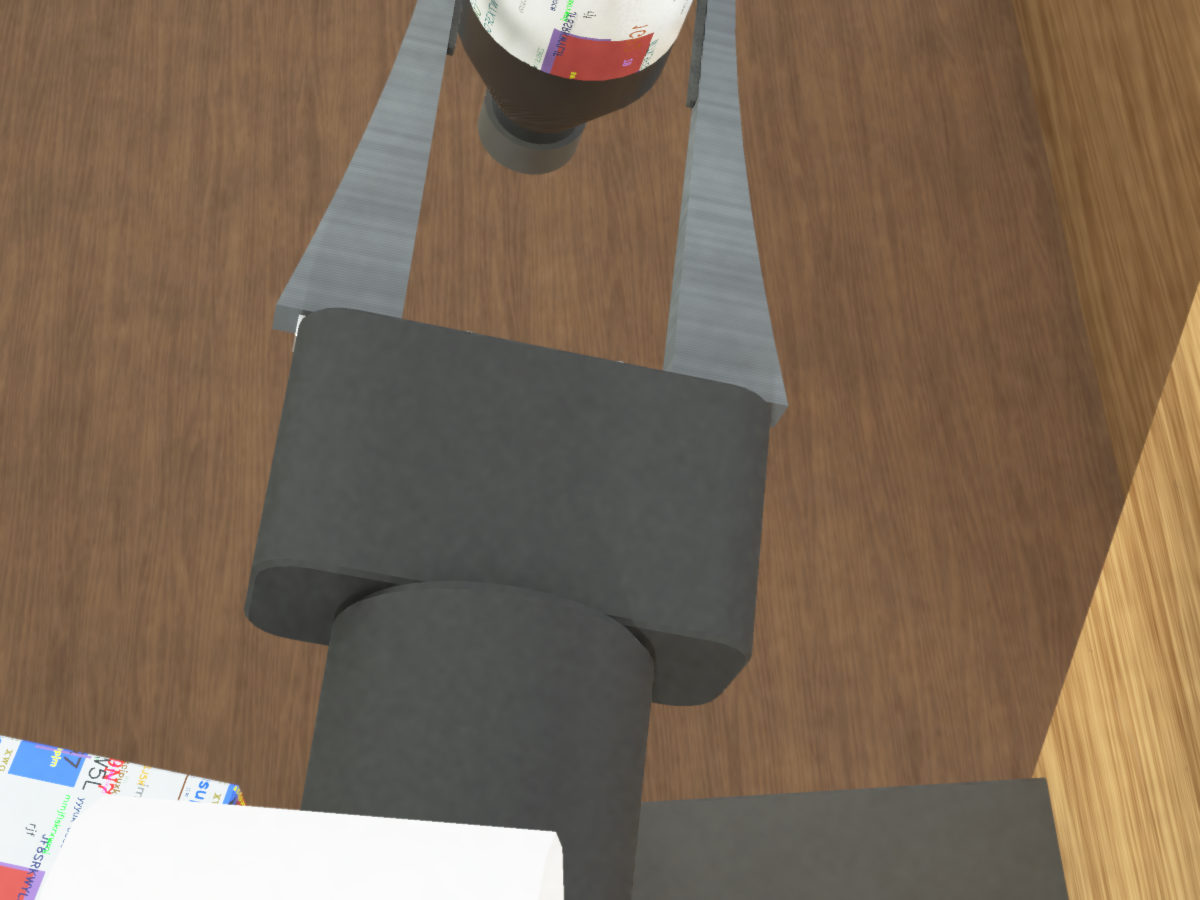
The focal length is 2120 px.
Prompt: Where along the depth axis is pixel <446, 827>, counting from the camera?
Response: 27 centimeters

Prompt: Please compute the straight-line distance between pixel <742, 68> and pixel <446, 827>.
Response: 170 centimeters

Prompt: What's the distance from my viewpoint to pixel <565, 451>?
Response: 45 centimeters

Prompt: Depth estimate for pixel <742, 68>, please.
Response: 192 centimeters

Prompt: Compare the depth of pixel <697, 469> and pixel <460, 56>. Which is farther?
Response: pixel <460, 56>

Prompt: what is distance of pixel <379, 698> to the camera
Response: 42 centimeters

